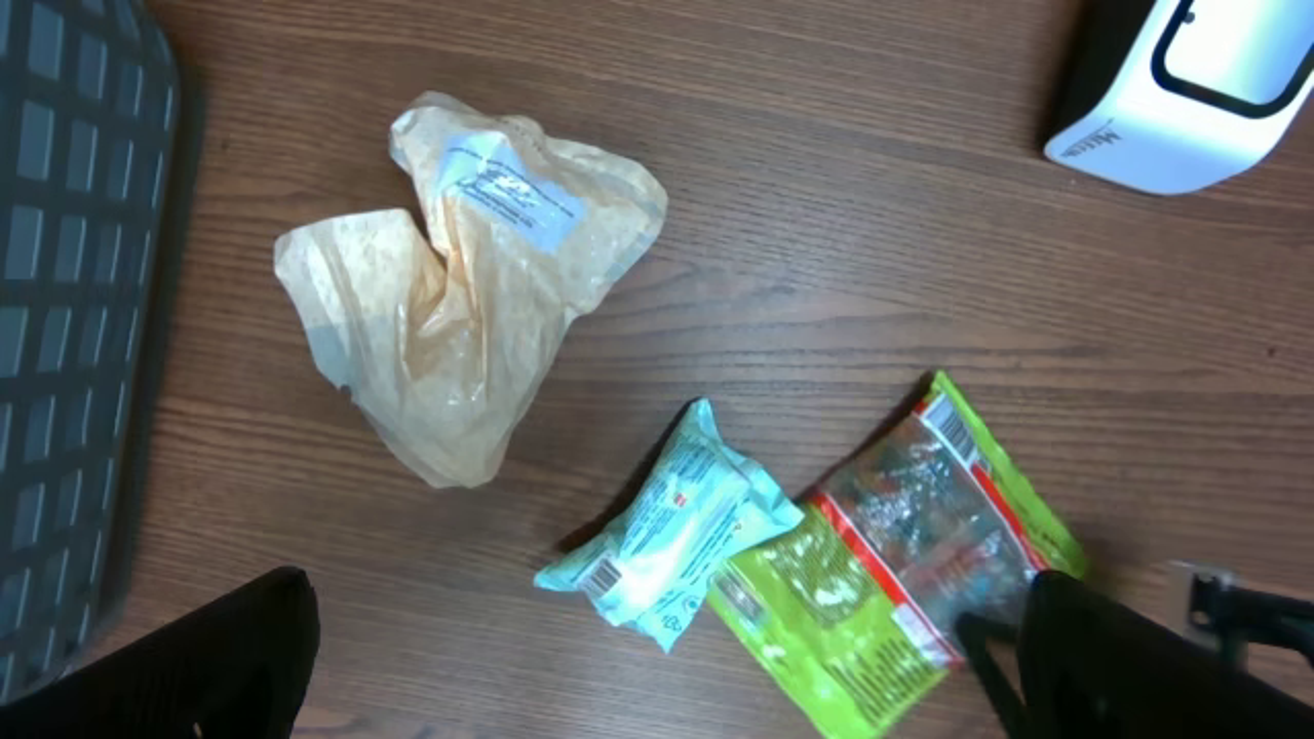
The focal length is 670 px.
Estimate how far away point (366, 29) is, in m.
0.35
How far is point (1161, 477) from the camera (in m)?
0.40
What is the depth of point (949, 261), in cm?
38.0
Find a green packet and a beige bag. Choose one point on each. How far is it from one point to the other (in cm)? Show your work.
Green packet: at (929, 534), depth: about 37.4 cm
Beige bag: at (436, 321), depth: about 30.5 cm
Difference across the image: about 27.9 cm
Depth difference = 37.4 - 30.5 = 6.9 cm
Straight-line distance = sqrt(difference across the image^2 + depth difference^2) = sqrt(27.9^2 + 6.9^2) = 28.7 cm
